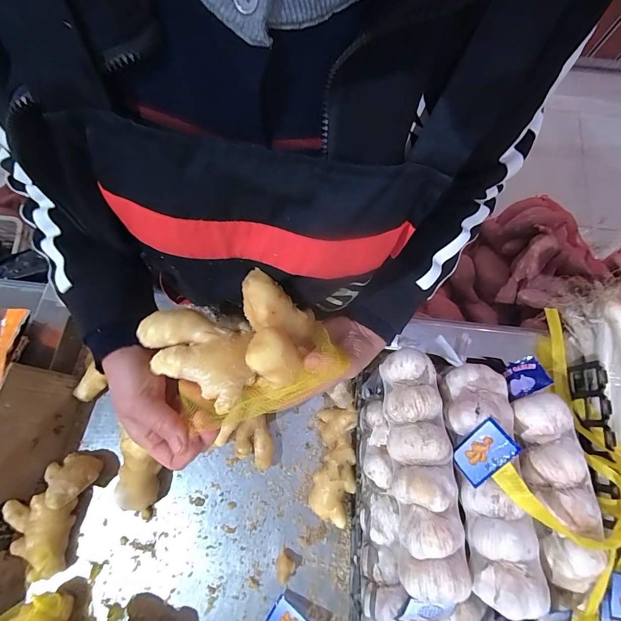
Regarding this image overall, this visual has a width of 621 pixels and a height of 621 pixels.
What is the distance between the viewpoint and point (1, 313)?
44.2 centimetres

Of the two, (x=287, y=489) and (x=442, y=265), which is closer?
(x=442, y=265)

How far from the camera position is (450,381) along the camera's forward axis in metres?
0.393

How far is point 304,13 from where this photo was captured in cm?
16.2

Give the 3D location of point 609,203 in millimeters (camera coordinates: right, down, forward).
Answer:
(1287, -459, 1463)

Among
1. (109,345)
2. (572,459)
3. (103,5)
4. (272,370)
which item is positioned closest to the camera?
(103,5)

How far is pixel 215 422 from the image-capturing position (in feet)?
0.955

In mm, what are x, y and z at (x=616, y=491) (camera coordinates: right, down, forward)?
(334, 197, 371)

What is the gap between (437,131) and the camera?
20.1cm

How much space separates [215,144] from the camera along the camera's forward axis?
0.198m

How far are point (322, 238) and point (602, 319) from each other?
0.461 metres

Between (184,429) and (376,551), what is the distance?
10.11 inches

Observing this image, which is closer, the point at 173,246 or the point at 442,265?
the point at 173,246

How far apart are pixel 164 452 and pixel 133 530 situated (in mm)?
249

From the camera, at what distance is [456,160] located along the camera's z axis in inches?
8.31

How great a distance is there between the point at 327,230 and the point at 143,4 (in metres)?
0.147

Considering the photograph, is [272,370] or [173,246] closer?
[173,246]

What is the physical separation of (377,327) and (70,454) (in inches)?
17.29

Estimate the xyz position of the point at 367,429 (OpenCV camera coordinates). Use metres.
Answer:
(0.068, 0.141, 0.401)

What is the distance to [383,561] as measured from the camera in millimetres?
359

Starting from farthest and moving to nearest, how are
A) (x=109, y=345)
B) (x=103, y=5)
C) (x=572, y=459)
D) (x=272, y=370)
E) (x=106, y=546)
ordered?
(x=106, y=546), (x=572, y=459), (x=109, y=345), (x=272, y=370), (x=103, y=5)

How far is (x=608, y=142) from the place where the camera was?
1.566 m

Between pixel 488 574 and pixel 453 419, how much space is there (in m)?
0.135
